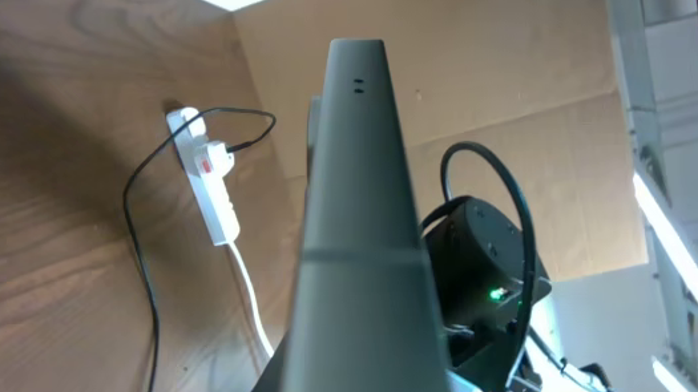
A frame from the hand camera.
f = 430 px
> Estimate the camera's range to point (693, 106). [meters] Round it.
~2.61 m.
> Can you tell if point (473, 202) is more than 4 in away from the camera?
Yep.
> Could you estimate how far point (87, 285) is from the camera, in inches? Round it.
~16 in.
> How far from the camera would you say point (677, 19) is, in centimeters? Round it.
~260 cm.
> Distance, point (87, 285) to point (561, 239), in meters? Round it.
~0.95 m.
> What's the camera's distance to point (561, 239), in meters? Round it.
~1.00 m.
